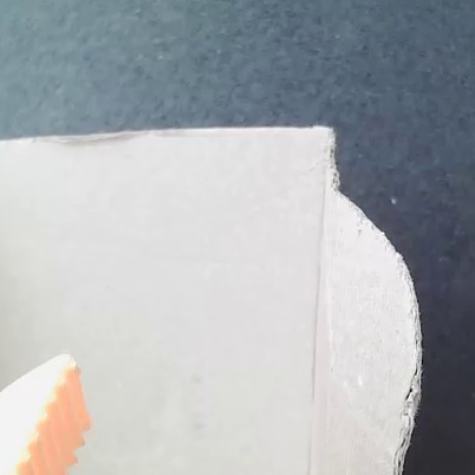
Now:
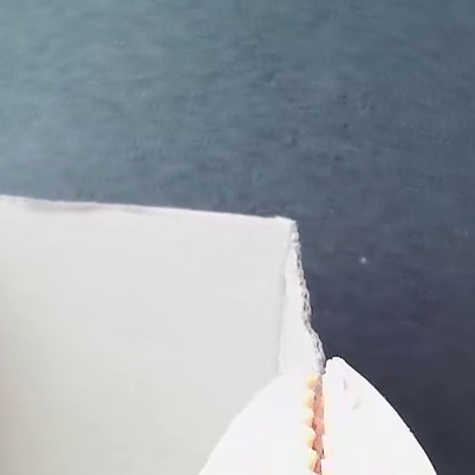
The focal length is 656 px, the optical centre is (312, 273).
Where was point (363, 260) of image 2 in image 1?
[393, 201]
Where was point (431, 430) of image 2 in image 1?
[471, 364]
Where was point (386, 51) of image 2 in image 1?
[402, 3]
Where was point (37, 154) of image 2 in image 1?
[60, 122]
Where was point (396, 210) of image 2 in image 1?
[422, 151]
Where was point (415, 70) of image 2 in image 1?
[431, 19]
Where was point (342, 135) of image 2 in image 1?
[364, 82]
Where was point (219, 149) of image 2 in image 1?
[244, 103]
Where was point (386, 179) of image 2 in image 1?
[411, 121]
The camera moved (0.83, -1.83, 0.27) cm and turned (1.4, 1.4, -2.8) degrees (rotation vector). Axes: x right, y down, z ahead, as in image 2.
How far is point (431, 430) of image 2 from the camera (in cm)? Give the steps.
Same point in image 1: (471, 364)
Lens distortion: too large to triangulate
Depth by eye: about 26.4 cm
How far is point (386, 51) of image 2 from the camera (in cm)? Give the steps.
Same point in image 1: (402, 3)
Lens distortion: too large to triangulate
Depth by eye: about 30.6 cm
